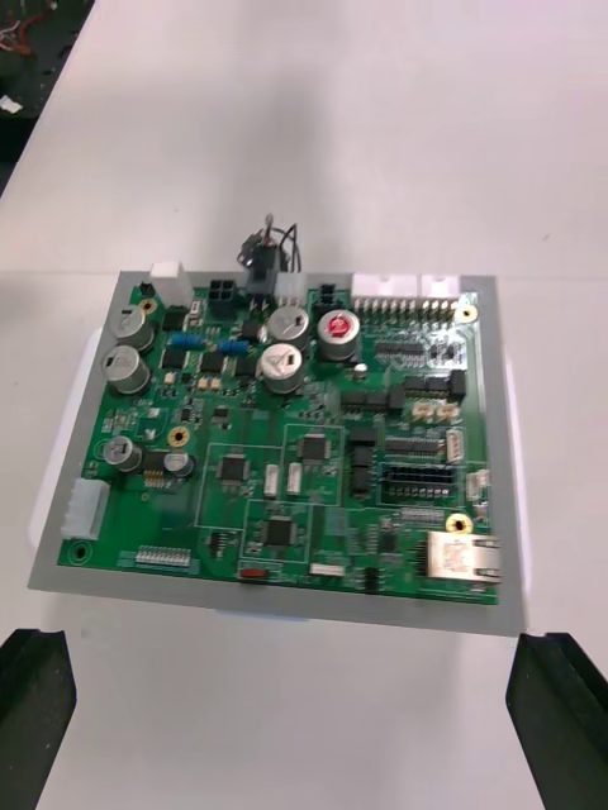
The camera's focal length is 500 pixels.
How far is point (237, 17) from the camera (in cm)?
63.8
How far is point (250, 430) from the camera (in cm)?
21.6
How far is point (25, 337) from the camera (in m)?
0.436
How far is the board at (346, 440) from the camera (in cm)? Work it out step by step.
Real span: about 17.0 cm
Edges: (95, 424), (487, 449)
Apparent span = sqrt((487 - 95)^2 + (449 - 424)^2) = 393 px
Depth = focal length * real span / apparent span = 500 * 17.0 / 393 = 21.6 cm
